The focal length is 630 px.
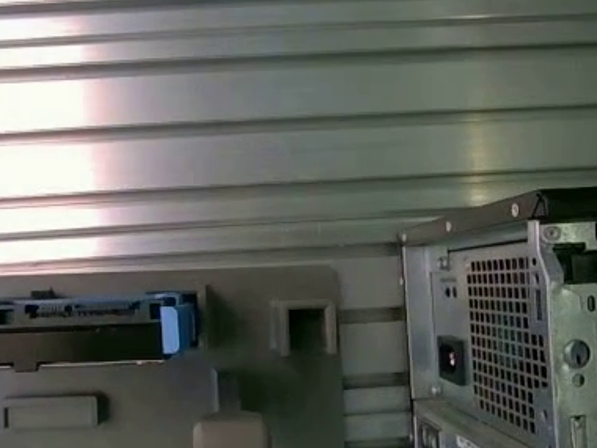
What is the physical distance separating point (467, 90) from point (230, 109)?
147 millimetres

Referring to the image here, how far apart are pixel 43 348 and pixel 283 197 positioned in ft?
0.66

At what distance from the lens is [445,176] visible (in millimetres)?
397

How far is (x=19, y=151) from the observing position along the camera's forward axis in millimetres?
364

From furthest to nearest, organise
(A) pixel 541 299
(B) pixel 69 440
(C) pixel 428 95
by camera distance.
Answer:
(C) pixel 428 95 > (B) pixel 69 440 > (A) pixel 541 299

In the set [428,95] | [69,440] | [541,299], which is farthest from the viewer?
[428,95]

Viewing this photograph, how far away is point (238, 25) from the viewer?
389mm

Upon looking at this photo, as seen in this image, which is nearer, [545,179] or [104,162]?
[104,162]

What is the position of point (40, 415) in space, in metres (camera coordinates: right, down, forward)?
(-0.147, 0.109, 0.335)

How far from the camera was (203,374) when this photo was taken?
358mm

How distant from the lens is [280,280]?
1.221 ft

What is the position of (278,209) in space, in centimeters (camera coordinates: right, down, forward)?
(-1.3, -0.8, 38.2)

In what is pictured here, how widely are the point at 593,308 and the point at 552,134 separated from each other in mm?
214

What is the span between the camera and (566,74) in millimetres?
414

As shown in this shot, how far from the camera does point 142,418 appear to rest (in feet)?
1.15

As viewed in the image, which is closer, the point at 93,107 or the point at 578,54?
the point at 93,107

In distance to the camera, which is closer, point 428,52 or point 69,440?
point 69,440

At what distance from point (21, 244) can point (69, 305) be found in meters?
0.17

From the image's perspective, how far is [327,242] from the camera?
0.38 meters

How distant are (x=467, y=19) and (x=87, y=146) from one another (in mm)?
248

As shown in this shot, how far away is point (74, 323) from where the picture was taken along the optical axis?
213mm

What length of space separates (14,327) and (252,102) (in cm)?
22.0

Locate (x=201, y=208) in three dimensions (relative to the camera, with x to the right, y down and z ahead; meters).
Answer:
(-0.059, -0.009, 0.376)
